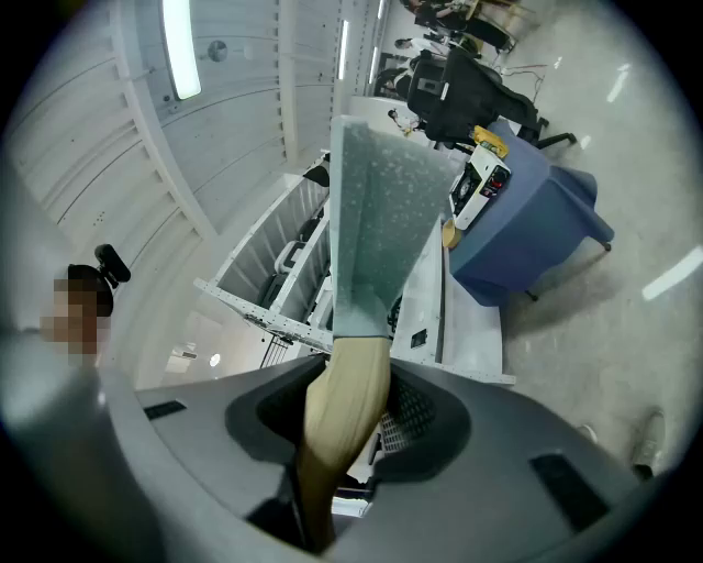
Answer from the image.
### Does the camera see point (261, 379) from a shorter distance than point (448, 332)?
Yep.

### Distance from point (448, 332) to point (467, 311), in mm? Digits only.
254

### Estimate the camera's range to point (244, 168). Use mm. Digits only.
1676

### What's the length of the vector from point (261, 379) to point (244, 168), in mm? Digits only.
2569

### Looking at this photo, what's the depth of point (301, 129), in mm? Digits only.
2312

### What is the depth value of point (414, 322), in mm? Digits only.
974

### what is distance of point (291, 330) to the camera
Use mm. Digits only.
722

